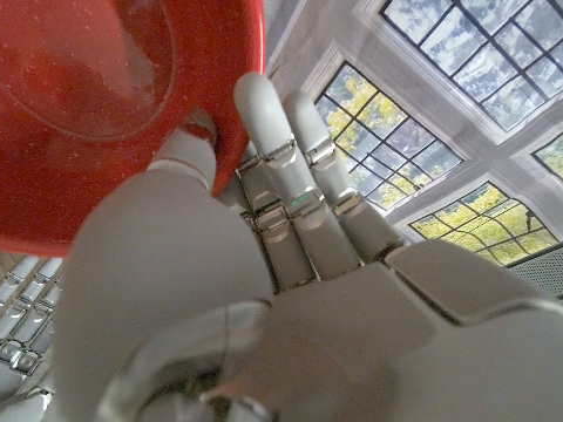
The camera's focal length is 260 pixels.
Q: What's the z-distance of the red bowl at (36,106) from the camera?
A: 0.148 meters
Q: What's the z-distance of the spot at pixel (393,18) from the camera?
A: 0.360 meters
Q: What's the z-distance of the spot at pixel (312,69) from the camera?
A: 0.420 meters
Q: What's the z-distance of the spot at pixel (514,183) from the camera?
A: 0.497 meters
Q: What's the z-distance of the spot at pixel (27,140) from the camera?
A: 0.144 meters
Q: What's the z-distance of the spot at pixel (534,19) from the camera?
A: 0.340 meters
